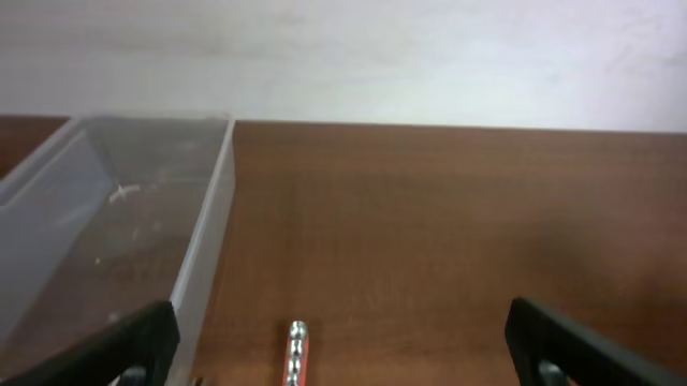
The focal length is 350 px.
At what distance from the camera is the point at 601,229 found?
45.0 centimetres

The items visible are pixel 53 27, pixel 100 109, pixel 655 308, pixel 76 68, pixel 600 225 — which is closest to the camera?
pixel 655 308

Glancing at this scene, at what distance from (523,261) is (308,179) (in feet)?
0.964

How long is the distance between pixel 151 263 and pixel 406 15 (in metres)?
0.485

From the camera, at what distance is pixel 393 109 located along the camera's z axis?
0.625m

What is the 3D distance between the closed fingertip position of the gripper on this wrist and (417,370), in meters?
0.244

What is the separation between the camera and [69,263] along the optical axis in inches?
14.40

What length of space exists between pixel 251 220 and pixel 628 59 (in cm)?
66.8

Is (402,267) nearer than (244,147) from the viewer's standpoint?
Yes

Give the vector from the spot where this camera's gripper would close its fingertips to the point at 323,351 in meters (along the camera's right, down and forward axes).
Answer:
(-0.018, 0.106, 0.212)

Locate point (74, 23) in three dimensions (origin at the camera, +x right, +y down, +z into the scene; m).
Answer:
(-0.407, -0.257, 0.518)

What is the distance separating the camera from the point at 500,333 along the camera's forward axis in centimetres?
32.9

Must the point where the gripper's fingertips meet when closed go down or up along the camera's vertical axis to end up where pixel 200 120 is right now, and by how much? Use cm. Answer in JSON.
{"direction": "up", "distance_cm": 12.4}

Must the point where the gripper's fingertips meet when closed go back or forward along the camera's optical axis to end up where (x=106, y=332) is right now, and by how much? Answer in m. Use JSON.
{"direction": "back", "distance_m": 0.024}

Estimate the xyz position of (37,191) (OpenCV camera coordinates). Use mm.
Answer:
(-300, -2, 335)

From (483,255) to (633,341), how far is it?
0.154m

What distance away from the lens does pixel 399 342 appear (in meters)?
0.317

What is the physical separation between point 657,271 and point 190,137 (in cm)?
58.4

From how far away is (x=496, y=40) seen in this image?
1.828 ft

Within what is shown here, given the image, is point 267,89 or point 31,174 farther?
point 267,89

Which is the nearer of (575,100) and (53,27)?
(53,27)

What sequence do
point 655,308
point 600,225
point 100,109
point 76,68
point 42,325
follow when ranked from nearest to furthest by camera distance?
point 42,325 → point 655,308 → point 600,225 → point 76,68 → point 100,109

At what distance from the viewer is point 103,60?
552 mm

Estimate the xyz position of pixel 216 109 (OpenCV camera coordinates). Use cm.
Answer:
(-22.7, -14.8, 61.1)

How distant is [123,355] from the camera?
7.3 cm

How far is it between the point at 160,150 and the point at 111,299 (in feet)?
0.650

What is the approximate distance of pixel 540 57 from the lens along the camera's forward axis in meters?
0.577
